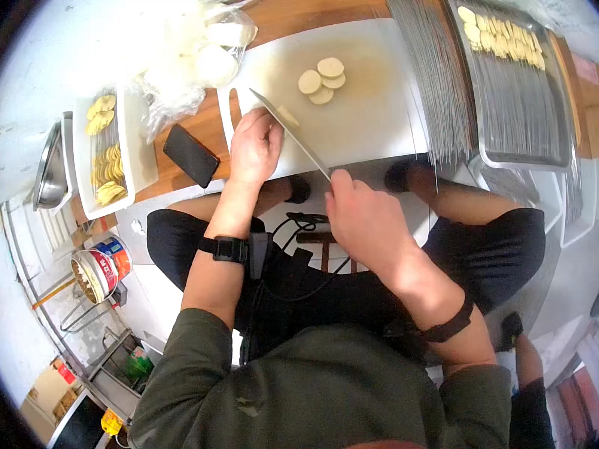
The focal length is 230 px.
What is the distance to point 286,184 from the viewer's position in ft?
2.075

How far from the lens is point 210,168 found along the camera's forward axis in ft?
1.458

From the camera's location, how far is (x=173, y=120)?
0.422m

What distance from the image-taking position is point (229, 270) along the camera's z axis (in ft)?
1.033

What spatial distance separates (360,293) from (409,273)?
12.0cm

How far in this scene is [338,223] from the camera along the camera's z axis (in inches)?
10.09

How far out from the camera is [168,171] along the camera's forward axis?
473 millimetres

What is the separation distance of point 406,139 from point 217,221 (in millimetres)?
334

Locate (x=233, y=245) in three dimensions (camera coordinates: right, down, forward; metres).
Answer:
(-0.096, 0.030, 0.320)

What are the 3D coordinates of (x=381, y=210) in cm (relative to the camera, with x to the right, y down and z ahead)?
(9.0, -1.5, 24.3)

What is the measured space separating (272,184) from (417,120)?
0.391 metres

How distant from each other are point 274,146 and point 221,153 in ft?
0.540

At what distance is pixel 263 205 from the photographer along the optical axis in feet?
1.985

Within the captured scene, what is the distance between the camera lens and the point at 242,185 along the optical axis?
327mm

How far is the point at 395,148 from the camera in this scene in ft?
1.146

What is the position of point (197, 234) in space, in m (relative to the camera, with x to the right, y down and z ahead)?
(-0.162, 0.016, 0.340)
